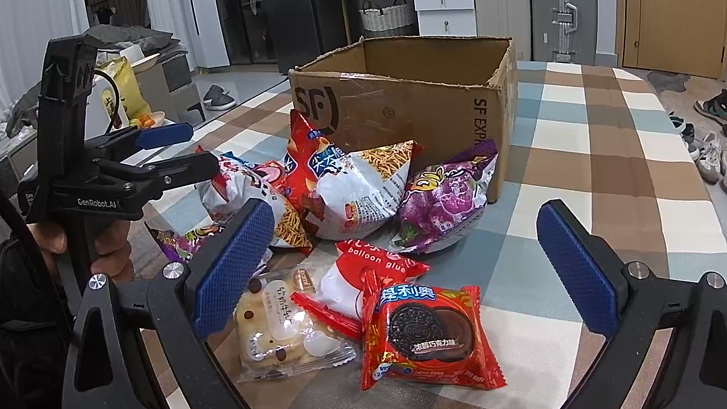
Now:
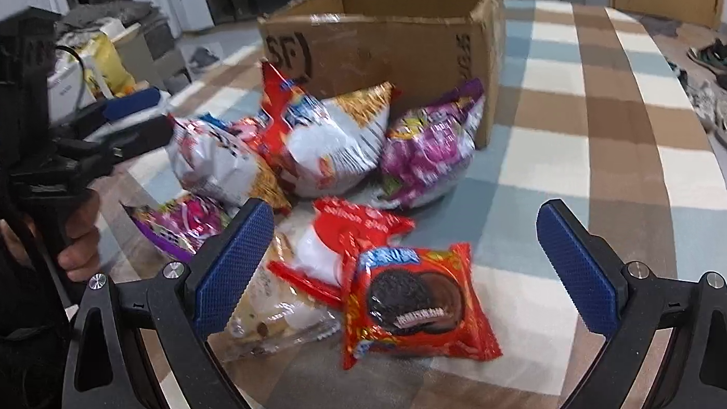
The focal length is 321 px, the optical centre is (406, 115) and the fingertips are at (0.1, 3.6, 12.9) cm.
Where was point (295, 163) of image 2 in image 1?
[325, 206]
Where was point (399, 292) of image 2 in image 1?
[416, 323]
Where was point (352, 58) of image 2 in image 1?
[377, 115]
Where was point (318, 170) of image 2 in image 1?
[344, 215]
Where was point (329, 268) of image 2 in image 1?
[350, 302]
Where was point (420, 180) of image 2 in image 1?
[437, 228]
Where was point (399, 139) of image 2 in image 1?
[419, 191]
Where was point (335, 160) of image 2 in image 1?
[360, 206]
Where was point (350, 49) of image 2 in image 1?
[375, 107]
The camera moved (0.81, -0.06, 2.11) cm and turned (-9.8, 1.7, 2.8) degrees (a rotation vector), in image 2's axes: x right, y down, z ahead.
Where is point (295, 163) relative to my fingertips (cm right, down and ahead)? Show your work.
Match in image 1: (325, 206)
Lens distortion: small
Corrected for the turn = (325, 206) rotated by (9.8, -1.7, -2.8) degrees = (321, 153)
Parallax in x = 321 - 295 = 26 px
Pixels from centre = 321 - 406 = -85 px
Depth = (focal length · move right - pixels from centre · move ahead) / parallax = (321 · 0.81 - (-85) · 2.11) / 26 = (260.01 - (-179.35)) / 26 = 439.36 / 26 = 16.9 cm
Right of the camera ≈ -6.1 cm
Down from the camera ≈ 2.7 cm
From the fingertips = (right, down, depth) - fingertips = (-6.1, 2.7, 16.9) - (0.1, 3.6, 12.9) = (-6.2, -0.9, 4.0) cm
Between the fingers? no
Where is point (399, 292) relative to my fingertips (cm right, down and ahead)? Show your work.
Match in image 1: (416, 323)
Lens distortion: too large to triangulate
Estimated depth ≈ 12.0 cm
Right of the camera ≈ -0.3 cm
Down from the camera ≈ 7.4 cm
From the fingertips = (right, down, depth) - fingertips = (-0.3, 7.4, 12.0) - (0.1, 3.6, 12.9) = (-0.4, 3.8, -0.9) cm
Between the fingers? no
